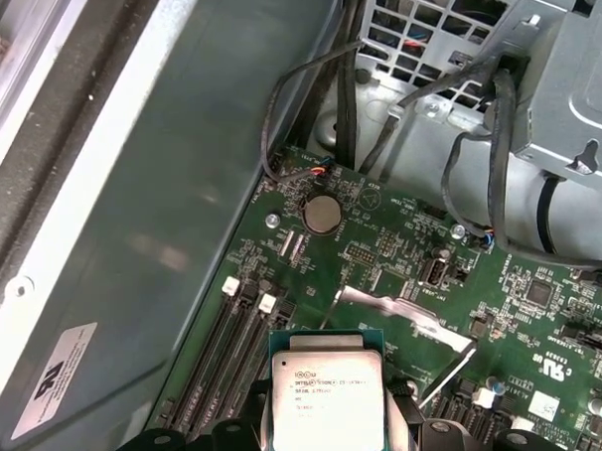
Query: Give me the difference in range between the spot at (x=248, y=159) and the drive cage seen at (x=565, y=75), the first being farther.
Result: About 5.7 cm further away.
Query: The raised silver plate seen at (x=402, y=310) and the cpu seen at (x=329, y=399): distance?
Result: Around 7.9 cm.
Query: Nearer to camera: the cpu seen at (x=329, y=399), or the spot at (x=454, y=83)?
Result: The cpu seen at (x=329, y=399) is closer.
Query: depth from camera for the raised silver plate seen at (x=402, y=310)
Result: The depth is 21.0 cm.
Query: the camera and the spot at (x=262, y=73) more than 30 cm apart? (Y/N)
Result: N
Query: which is nearer, the spot at (x=158, y=22) or the spot at (x=338, y=444)
Result: It looks like the spot at (x=158, y=22) is nearer.
Query: Compared with the spot at (x=263, y=183), is the spot at (x=54, y=197) closer to the camera? (Y/N)
Result: Y
Query: I'm wondering how far the spot at (x=454, y=83) is from the drive cage seen at (x=565, y=75).
Result: I'd say 7.0 cm.
